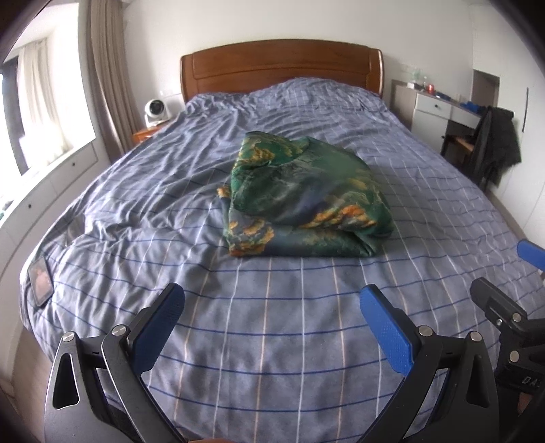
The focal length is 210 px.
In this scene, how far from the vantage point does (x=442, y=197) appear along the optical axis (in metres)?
0.41

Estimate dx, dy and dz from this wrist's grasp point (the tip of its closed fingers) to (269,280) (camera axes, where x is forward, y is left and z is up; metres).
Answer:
(0.172, 0.000, -0.048)

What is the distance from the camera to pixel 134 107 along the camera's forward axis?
1.67 meters

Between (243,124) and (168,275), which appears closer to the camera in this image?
(168,275)

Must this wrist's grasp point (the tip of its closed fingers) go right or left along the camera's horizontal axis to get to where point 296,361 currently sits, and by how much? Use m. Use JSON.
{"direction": "right", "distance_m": 0.032}

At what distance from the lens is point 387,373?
0.18m

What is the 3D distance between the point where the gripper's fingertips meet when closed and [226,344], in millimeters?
159

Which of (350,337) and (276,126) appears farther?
(276,126)

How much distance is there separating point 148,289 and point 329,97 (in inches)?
56.87

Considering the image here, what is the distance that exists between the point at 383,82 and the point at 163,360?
2.11 m

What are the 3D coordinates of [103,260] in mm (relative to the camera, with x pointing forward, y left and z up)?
(321, 338, -71)

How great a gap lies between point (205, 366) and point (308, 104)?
1411mm

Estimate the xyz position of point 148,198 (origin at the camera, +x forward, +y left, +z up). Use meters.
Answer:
(0.455, 0.302, 0.065)

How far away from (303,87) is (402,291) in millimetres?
1426

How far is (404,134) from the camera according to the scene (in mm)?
844

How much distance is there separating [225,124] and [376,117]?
0.89 metres

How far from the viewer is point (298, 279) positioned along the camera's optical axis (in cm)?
30.0

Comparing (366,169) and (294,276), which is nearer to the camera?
(294,276)

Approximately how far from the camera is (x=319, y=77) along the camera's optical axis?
1376 mm

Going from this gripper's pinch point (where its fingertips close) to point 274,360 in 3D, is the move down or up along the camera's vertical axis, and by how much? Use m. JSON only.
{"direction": "down", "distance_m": 0.126}

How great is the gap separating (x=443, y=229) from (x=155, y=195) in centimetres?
66.7

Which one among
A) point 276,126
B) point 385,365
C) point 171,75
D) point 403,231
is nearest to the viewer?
point 385,365

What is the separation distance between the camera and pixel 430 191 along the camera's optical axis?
0.43 m

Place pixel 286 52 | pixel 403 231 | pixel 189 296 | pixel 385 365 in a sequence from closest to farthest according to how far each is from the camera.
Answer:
pixel 385 365 → pixel 189 296 → pixel 403 231 → pixel 286 52

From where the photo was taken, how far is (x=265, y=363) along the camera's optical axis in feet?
0.69

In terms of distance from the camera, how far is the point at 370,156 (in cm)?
60.9

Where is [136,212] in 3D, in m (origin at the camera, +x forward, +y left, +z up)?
(0.427, 0.320, 0.030)
